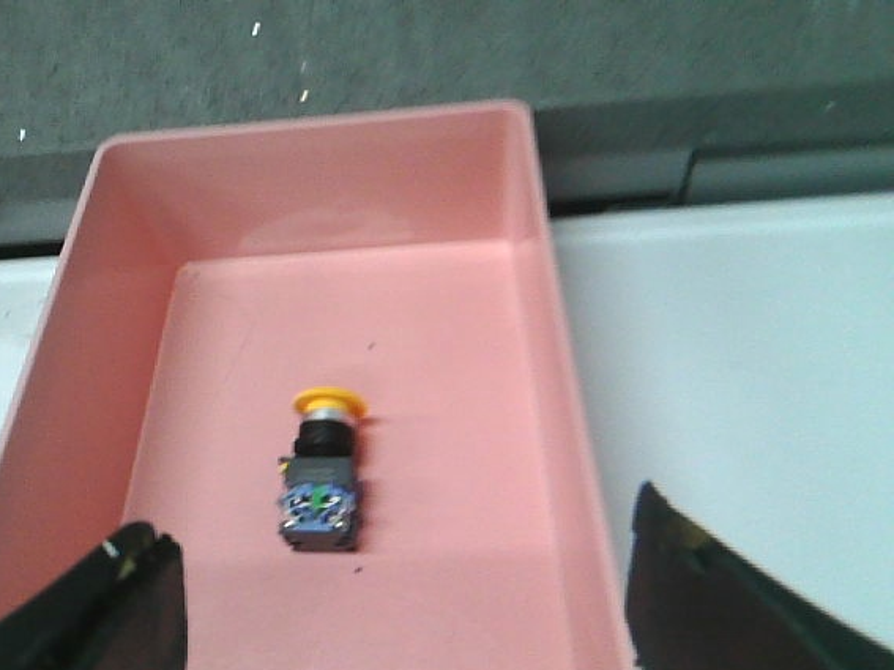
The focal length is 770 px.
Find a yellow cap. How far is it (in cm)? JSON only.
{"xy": [320, 398], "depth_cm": 39.8}
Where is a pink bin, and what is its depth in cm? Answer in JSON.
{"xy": [254, 264], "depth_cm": 50.3}
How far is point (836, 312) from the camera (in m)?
0.430
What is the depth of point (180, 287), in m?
0.499
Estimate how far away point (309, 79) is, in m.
0.465
